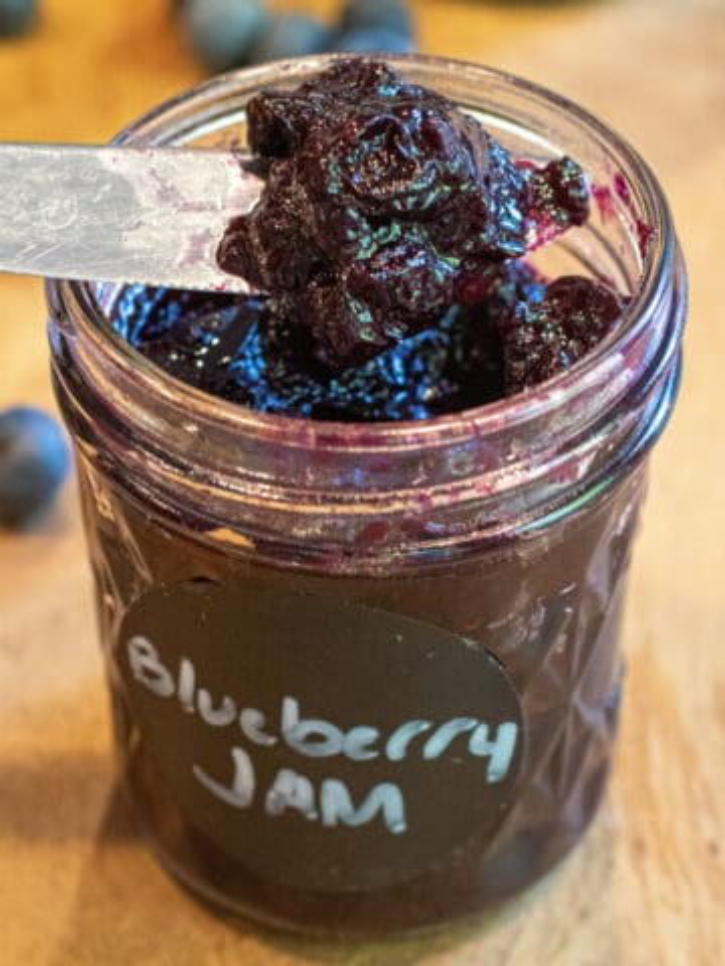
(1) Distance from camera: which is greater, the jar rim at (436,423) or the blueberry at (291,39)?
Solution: Comparing the jar rim at (436,423) with the blueberry at (291,39), the object at greater depth is the blueberry.
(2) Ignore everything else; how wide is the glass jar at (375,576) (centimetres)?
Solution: The width of the glass jar at (375,576) is 6.3 centimetres.
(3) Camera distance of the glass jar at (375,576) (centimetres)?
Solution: From the lens, the glass jar at (375,576) is about 23.6 centimetres away.
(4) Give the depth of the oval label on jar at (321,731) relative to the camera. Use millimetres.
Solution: Measured from the camera, the oval label on jar at (321,731) is 253 millimetres away.
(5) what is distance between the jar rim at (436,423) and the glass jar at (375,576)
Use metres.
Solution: The jar rim at (436,423) and the glass jar at (375,576) are 0.020 metres apart.
